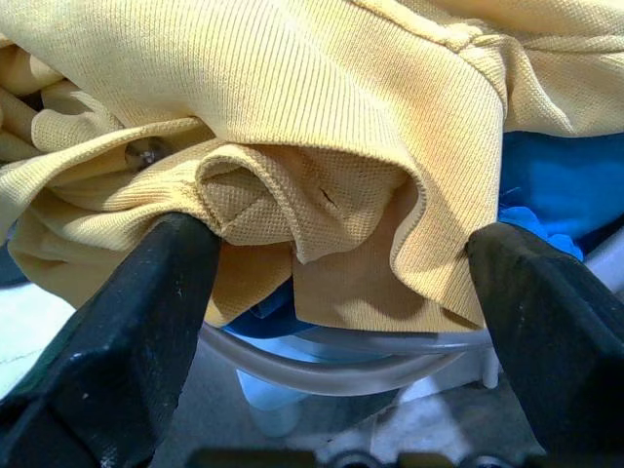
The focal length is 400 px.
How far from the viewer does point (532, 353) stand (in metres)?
0.073

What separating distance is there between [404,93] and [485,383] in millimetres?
725

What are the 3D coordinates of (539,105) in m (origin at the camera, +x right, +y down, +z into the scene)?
(0.064, -0.034, 0.109)

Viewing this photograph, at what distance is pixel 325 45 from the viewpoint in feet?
0.323

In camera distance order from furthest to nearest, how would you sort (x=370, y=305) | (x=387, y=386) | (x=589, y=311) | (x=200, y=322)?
(x=387, y=386), (x=370, y=305), (x=200, y=322), (x=589, y=311)

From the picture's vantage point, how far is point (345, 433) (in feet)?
2.170

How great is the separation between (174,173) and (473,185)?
7.5 centimetres

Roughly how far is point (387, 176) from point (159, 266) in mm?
55

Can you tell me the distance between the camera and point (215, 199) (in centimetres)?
9.0

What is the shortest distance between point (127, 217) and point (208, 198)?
23mm

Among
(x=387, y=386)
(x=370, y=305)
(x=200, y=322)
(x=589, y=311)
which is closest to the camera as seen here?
(x=589, y=311)

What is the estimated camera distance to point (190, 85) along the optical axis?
0.283 ft

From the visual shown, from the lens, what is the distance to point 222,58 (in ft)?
0.267

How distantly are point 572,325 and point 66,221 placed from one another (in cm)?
12.5

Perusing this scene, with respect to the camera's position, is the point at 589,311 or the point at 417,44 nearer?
the point at 589,311

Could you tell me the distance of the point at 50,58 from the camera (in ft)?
0.341

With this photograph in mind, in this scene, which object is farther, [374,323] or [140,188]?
[374,323]

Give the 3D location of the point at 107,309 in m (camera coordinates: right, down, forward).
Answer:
(-0.032, 0.013, 0.062)

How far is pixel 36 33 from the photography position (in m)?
0.101

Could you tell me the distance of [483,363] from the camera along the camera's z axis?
2.257 feet

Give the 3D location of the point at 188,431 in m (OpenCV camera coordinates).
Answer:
(-0.208, 0.347, 0.664)

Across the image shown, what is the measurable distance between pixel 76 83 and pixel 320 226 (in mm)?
77
